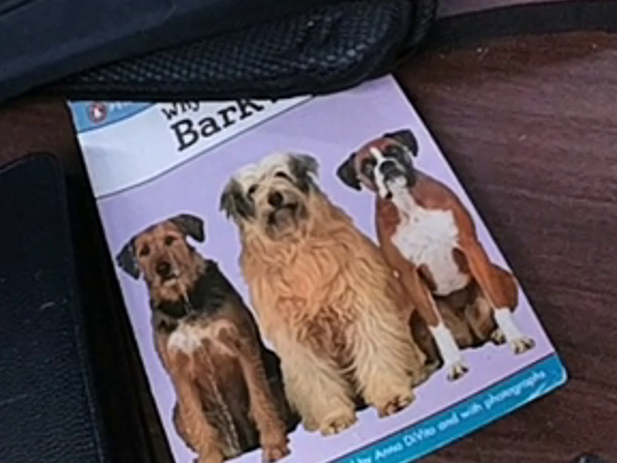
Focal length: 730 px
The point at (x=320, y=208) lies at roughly 30.9 centimeters from the camera.
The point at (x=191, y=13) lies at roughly 32.0 centimeters from the camera.
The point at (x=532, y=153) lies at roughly 31.2 centimeters from the camera.
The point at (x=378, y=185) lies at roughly 30.8 centimeters from the camera.
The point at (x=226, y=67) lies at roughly 32.6 centimeters from the camera.
